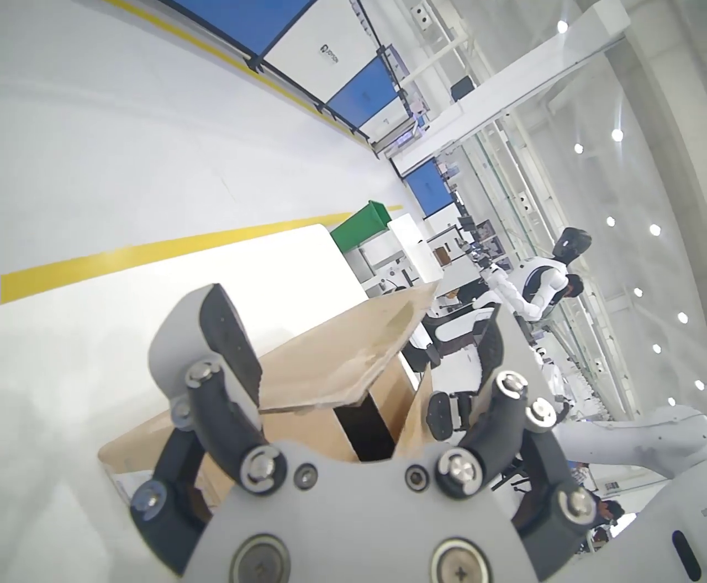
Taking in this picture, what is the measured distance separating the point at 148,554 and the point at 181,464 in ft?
0.86

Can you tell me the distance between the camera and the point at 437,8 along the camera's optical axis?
14.513 feet

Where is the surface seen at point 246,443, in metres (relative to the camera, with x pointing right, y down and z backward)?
(-0.030, 0.039, -0.067)

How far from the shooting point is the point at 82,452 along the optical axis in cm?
20.4

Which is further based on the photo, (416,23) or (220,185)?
(416,23)

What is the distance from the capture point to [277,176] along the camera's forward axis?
198.2cm

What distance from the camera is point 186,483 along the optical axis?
7.2 cm

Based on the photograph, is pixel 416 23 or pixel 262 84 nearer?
pixel 262 84

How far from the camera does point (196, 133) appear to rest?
1449mm

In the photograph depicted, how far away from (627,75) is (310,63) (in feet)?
14.89

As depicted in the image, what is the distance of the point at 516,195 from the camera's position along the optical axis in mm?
5704

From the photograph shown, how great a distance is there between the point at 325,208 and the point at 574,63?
180.16 inches

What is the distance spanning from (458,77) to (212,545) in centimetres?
685.2

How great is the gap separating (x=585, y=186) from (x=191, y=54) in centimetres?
662.9

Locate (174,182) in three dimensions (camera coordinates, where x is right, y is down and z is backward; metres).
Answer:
(-0.863, -0.504, -1.179)

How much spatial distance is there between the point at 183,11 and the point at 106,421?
2.68 m

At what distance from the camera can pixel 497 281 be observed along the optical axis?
1695mm

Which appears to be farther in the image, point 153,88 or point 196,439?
point 153,88

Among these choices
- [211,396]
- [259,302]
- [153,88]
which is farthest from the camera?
[153,88]

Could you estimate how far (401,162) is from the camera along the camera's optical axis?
19.637 feet

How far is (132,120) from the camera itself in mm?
1120

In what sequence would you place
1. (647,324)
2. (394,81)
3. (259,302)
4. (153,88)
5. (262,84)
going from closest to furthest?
1. (259,302)
2. (153,88)
3. (262,84)
4. (394,81)
5. (647,324)

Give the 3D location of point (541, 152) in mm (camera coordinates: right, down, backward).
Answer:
(3735, -2882, -5281)
